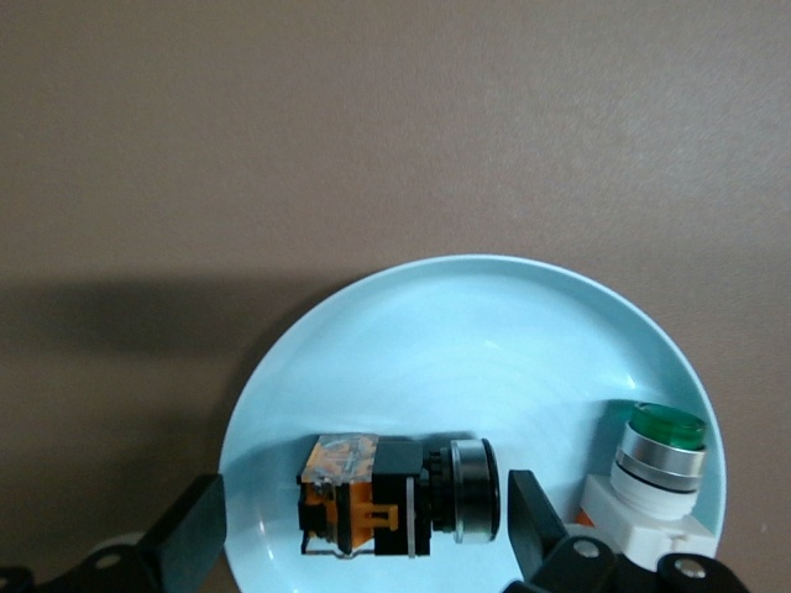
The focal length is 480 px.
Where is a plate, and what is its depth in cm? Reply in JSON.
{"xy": [514, 352], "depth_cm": 18.1}
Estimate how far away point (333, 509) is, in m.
0.156
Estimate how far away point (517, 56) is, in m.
0.167
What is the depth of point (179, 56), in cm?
16.7
